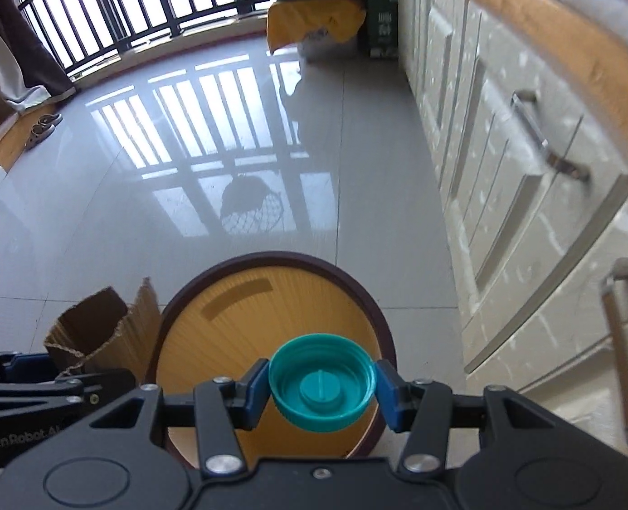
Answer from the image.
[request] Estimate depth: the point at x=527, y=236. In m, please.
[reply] 0.250 m
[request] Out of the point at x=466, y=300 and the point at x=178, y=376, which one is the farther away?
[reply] the point at x=466, y=300
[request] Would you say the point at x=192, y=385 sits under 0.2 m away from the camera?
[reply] no
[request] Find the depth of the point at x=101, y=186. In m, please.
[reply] 0.937 m
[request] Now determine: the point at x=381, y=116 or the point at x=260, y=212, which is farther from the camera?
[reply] the point at x=381, y=116
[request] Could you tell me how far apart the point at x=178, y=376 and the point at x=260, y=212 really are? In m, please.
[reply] 0.470 m
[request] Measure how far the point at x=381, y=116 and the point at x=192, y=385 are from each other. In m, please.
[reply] 0.841 m
